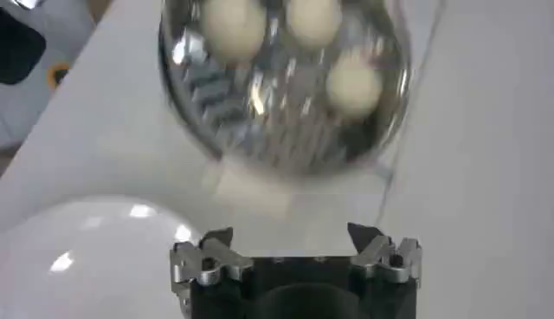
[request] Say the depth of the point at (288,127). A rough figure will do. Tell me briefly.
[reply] Roughly 36 cm from the viewpoint.
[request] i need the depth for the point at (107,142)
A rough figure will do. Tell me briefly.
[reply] 40 cm.
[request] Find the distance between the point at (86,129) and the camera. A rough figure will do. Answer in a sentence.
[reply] The depth is 39 cm.
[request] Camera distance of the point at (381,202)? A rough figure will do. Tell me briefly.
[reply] Maybe 59 cm.
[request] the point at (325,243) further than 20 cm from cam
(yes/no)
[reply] yes
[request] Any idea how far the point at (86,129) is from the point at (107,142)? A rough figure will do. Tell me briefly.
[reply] ~3 cm
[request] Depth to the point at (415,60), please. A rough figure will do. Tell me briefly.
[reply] Looks like 67 cm.
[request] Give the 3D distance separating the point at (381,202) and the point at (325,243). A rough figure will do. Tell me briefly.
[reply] 16 cm
